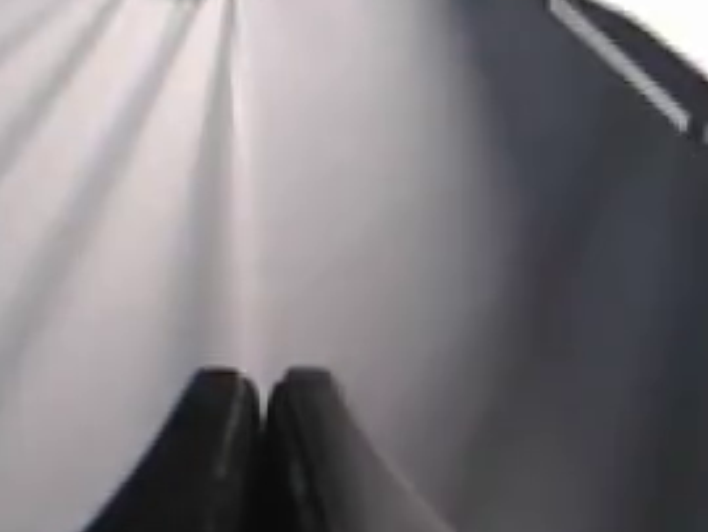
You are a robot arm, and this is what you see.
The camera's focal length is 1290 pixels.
* **point (53, 454) distance to camera:** 1001 millimetres
* **point (596, 93) distance to camera:** 1106 millimetres
* **point (596, 310) range from camera:** 1099 millimetres
* **range to point (541, 339):** 1088 millimetres
